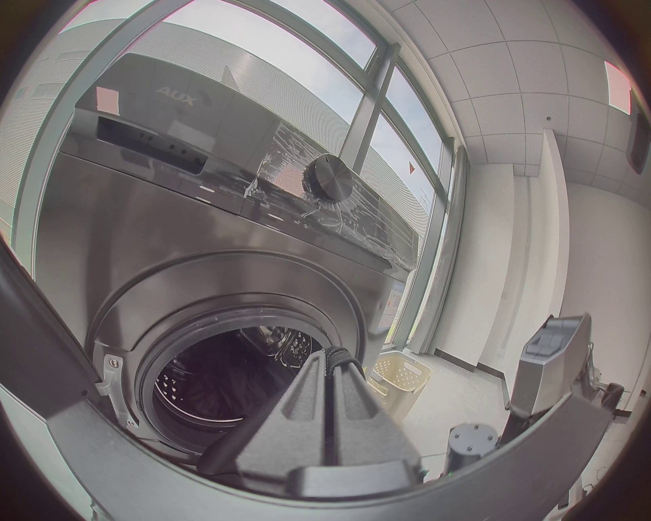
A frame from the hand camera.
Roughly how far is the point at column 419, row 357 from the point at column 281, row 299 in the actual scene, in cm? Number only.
222.9
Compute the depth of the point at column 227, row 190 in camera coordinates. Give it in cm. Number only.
14.4
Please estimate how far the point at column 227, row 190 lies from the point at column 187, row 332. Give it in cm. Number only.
14.9
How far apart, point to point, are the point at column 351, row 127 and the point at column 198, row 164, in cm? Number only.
123.0
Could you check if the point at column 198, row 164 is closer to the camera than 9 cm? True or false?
false
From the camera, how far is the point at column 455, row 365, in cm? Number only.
165.5
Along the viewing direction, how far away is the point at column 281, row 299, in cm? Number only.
21.3
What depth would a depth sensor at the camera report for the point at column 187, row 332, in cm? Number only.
14.6
